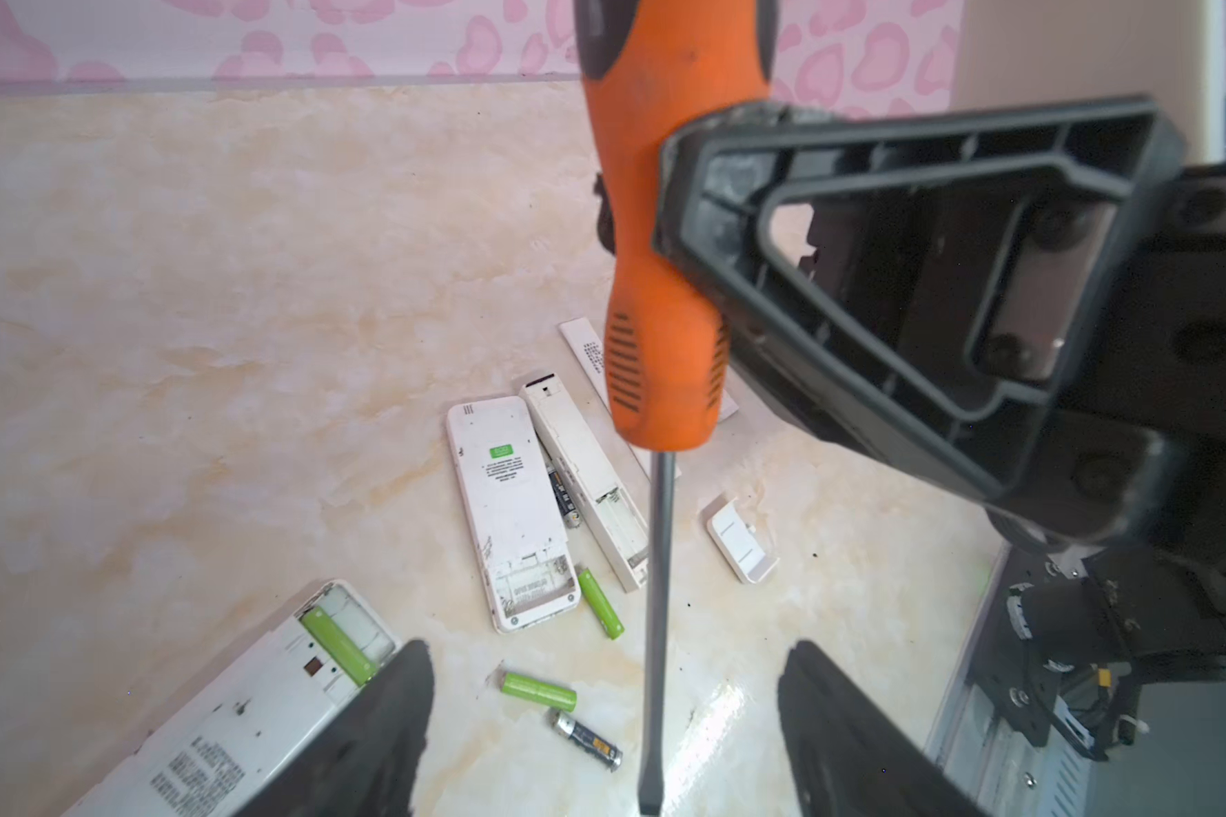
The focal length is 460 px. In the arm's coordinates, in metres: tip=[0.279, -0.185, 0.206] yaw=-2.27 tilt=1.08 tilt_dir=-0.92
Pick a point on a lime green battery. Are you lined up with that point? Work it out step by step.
Lime green battery: at (338, 645)
Going straight down, the gripper lands at: (466, 703)
Error right in the image ≈ -0.067 m
Error up in the image ≈ 0.022 m
Image right, in the arm's axes = (cos(yaw), sin(yaw)) = (cos(-2.27), sin(-2.27)) = (-0.644, -0.765)
Image up, in the arm's axes = (-sin(yaw), cos(yaw)) = (0.765, -0.644)
Move = error right × image right + error up × image up = -0.067 × (-0.644, -0.765) + 0.022 × (0.765, -0.644) = (0.060, 0.037) m
New position = tip + move = (0.279, -0.185) + (0.060, 0.037) = (0.339, -0.148) m
Length of the move = √(0.060² + 0.037²) = 0.070 m
Lined up (within 0.02 m)? 0.070 ≥ 0.02, so no
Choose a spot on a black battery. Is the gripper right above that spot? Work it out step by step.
Black battery: at (561, 492)
Going straight down, the gripper lands at: (466, 703)
Error right in the image ≈ 0.045 m
Error up in the image ≈ 0.115 m
Image right, in the arm's axes = (cos(yaw), sin(yaw)) = (cos(-2.27), sin(-2.27)) = (-0.644, -0.765)
Image up, in the arm's axes = (-sin(yaw), cos(yaw)) = (0.765, -0.644)
Move = error right × image right + error up × image up = 0.045 × (-0.644, -0.765) + 0.115 × (0.765, -0.644) = (0.059, -0.108) m
New position = tip + move = (0.279, -0.185) + (0.059, -0.108) = (0.338, -0.293) m
Length of the move = √(0.059² + (-0.108)²) = 0.123 m
Lined up (within 0.02 m)? 0.123 ≥ 0.02, so no
